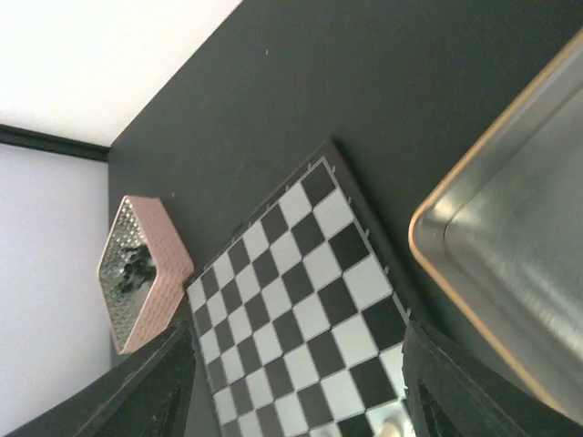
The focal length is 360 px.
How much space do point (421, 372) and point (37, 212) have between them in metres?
0.805

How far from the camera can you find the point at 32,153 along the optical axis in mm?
713

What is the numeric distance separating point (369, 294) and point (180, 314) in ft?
1.022

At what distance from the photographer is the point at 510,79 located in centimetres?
22.2

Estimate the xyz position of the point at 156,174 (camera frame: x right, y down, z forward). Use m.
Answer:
(-0.215, -0.074, 0.582)

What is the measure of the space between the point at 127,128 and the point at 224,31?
33.1cm

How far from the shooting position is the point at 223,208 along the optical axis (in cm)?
43.2

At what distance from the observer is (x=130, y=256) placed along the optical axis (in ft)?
1.875

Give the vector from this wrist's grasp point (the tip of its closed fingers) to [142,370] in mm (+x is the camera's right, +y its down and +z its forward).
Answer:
(-30, -5, -29)

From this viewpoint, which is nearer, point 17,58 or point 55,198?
point 17,58

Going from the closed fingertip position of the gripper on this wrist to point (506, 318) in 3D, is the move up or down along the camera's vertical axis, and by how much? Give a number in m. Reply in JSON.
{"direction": "down", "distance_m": 0.024}

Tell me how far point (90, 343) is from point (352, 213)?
0.655 metres

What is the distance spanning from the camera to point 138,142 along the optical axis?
655 millimetres

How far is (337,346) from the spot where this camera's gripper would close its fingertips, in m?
0.200

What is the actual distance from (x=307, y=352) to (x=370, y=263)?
0.098 m

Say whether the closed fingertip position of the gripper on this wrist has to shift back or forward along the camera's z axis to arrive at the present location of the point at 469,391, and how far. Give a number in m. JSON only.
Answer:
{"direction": "back", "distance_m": 0.035}

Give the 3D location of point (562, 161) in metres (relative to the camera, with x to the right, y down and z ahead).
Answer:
(0.155, -0.033, 0.199)

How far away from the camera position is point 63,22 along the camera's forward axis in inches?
18.81

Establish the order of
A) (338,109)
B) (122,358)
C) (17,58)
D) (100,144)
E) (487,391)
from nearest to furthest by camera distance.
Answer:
(487,391), (338,109), (17,58), (122,358), (100,144)

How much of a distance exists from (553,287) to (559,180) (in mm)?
60

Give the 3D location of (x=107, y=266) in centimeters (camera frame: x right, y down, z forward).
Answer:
(-30.2, 7.9, 59.5)

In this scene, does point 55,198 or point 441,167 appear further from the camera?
point 55,198

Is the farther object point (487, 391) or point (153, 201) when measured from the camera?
point (153, 201)

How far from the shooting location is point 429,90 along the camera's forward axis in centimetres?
25.9

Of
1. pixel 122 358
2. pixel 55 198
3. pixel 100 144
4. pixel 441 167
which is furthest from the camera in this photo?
pixel 100 144

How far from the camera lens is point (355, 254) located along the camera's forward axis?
276 millimetres

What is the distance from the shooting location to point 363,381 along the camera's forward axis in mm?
261
